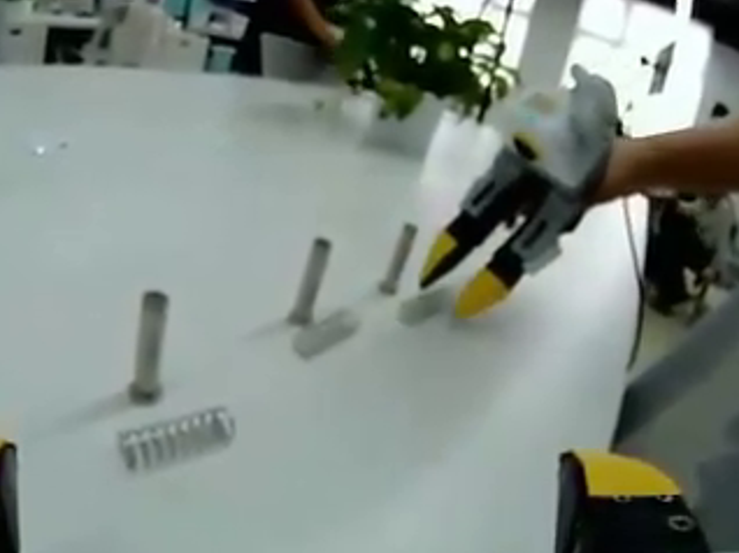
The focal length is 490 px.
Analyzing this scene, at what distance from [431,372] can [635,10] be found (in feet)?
17.32

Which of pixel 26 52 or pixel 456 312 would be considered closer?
pixel 456 312

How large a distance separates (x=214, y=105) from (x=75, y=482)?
2.827 ft

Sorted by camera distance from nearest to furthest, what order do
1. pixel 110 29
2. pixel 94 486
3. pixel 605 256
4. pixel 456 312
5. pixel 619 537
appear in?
pixel 619 537, pixel 94 486, pixel 456 312, pixel 605 256, pixel 110 29

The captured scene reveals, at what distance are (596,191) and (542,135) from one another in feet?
0.27

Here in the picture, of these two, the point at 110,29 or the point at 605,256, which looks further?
the point at 110,29

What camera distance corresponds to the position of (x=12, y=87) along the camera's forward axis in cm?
64.8

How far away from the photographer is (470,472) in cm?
24.4

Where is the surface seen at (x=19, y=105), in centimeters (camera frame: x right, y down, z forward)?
(-51.5, -24.7, 56.6)

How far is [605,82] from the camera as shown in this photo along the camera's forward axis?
27.9 cm

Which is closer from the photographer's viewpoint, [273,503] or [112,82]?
[273,503]

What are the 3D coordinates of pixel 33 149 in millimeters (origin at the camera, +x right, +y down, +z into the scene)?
(-362, -132, 433)

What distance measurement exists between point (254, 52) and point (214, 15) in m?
3.61

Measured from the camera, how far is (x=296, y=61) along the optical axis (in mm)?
1438

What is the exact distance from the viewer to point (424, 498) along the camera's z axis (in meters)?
0.22

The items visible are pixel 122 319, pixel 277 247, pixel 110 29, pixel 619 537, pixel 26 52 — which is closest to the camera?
pixel 619 537

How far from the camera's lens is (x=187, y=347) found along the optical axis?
0.26m

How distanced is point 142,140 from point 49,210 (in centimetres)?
25.8

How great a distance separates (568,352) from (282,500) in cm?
29.0

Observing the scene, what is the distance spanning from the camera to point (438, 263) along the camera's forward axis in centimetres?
38.4

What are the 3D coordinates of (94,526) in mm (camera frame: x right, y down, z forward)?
(-99, 99, 149)

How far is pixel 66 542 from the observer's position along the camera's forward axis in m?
0.14

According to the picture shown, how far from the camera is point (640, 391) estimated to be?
0.37m
